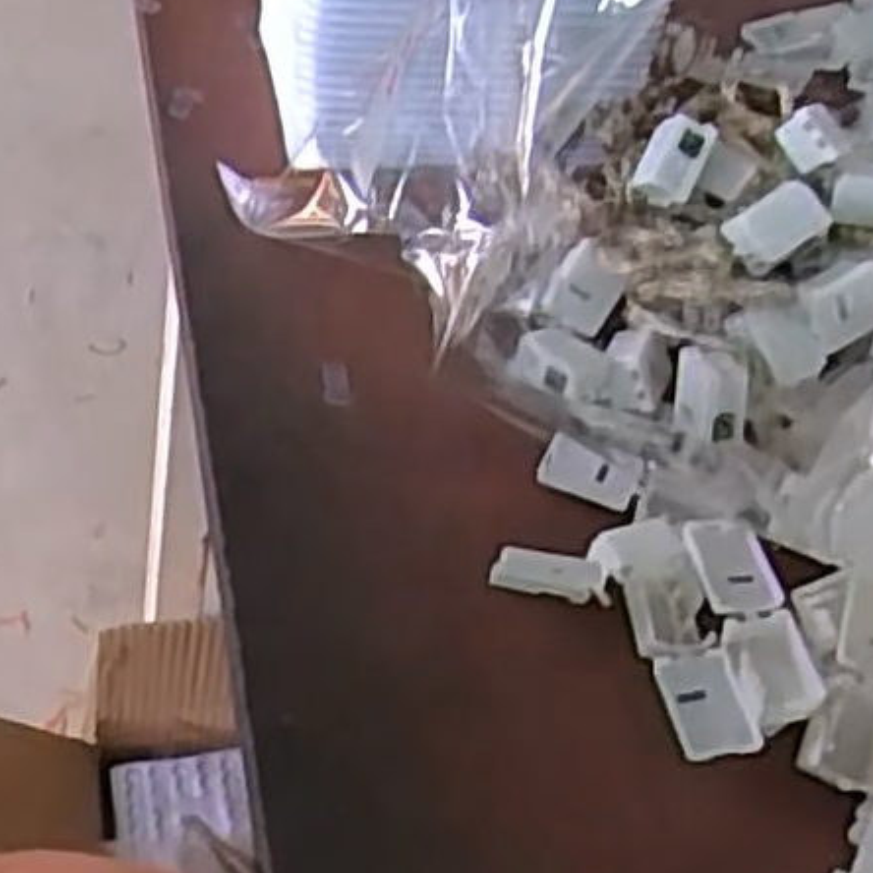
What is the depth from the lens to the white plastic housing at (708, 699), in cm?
34.8
